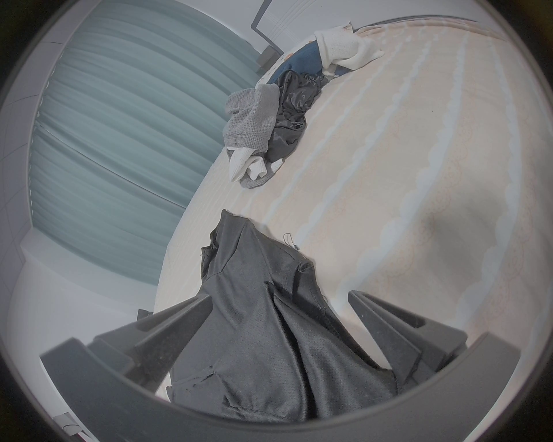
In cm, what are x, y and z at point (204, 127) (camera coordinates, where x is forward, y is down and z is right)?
(113.9, -85.5, -65.8)

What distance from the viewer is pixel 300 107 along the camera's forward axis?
28.3 centimetres

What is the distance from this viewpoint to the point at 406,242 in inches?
3.54

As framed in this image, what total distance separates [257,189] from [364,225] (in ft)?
0.717

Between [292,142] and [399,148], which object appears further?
[292,142]

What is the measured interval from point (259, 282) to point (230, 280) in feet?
0.250

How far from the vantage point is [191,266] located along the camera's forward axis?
438 mm

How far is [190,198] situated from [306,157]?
5.149 ft

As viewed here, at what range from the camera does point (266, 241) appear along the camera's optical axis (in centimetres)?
18.9

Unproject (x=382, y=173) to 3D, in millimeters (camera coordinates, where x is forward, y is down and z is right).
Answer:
(124, -47, 103)

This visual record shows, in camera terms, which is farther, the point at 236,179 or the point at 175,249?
the point at 175,249

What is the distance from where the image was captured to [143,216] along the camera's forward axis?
4.342ft

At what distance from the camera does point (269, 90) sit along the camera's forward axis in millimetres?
245

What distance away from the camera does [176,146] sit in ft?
3.716

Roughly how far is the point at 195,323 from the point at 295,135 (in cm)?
29.2

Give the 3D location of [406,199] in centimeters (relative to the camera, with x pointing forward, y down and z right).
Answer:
(10.0, -1.8, 10.8)

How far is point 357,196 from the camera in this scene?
13.5cm

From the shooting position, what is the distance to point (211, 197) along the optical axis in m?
0.587

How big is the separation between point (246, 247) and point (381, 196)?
0.598 feet

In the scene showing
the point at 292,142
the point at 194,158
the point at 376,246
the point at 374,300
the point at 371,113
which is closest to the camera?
the point at 374,300

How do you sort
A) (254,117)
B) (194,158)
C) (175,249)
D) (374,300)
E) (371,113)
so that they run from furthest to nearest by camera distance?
(194,158) > (175,249) > (254,117) > (371,113) > (374,300)

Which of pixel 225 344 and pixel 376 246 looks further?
pixel 225 344

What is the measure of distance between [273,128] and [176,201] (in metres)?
1.586
